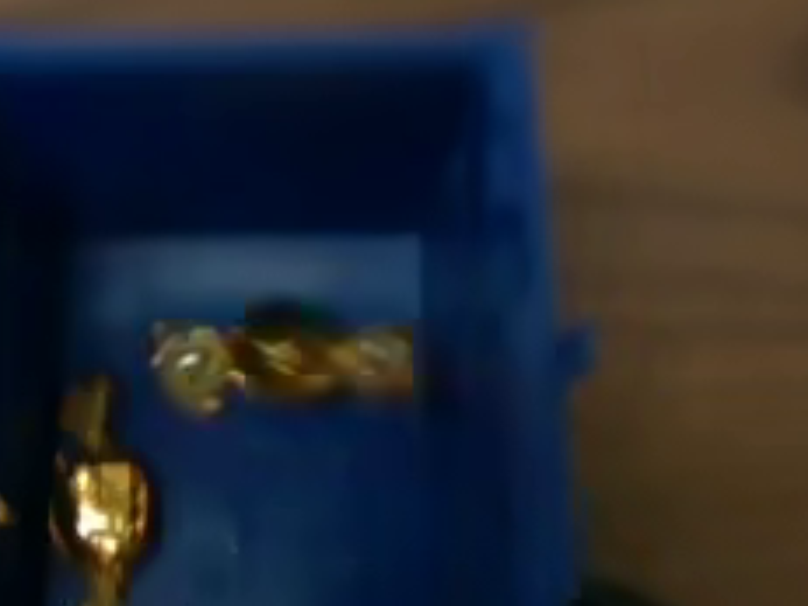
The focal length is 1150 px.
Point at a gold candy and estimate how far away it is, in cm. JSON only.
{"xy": [99, 499], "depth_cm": 23.1}
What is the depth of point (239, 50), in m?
0.189
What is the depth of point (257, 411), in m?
0.243
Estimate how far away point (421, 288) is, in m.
0.247
